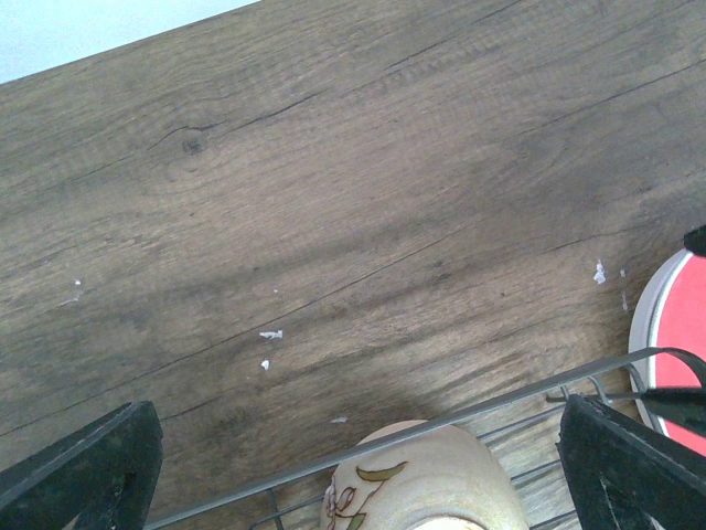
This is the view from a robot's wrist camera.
Given pixel (547, 322) and pixel (388, 464), the farther one from the lens is pixel (547, 322).
The picture puts pixel (583, 393) at a depth of 29.2 cm.
distance from pixel (547, 322) to pixel (583, 393) is roughly 5.2 cm
Pixel (172, 356) and pixel (587, 59) sit about 37.6 cm from each other.
Of pixel (585, 69) and pixel (172, 356), the camera is closer to pixel (172, 356).
Pixel (587, 59) has a depth from the camera of 33.3 cm.
Judging by eye, pixel (370, 298) is 29.4 cm from the camera.
